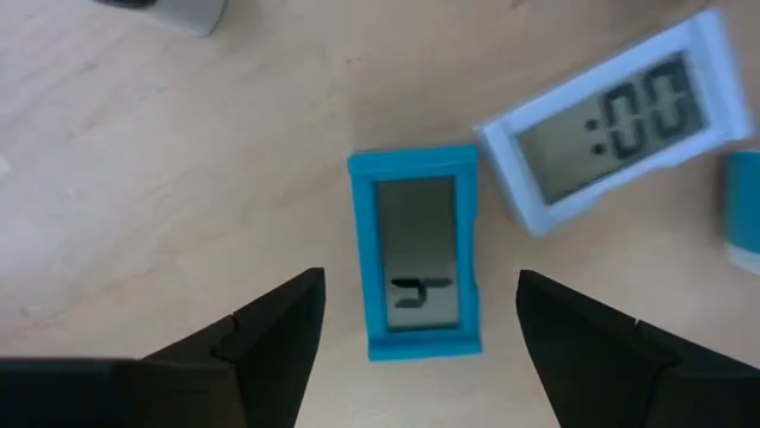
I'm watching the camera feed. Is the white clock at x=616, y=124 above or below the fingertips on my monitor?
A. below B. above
B. above
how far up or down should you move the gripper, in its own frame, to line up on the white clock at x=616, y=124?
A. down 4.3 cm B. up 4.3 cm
B. up 4.3 cm
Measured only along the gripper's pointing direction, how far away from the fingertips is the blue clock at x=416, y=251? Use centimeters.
1.0 cm
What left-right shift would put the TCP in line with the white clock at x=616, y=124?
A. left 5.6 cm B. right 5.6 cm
B. right 5.6 cm
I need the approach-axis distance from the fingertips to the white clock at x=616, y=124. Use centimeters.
1.4 cm
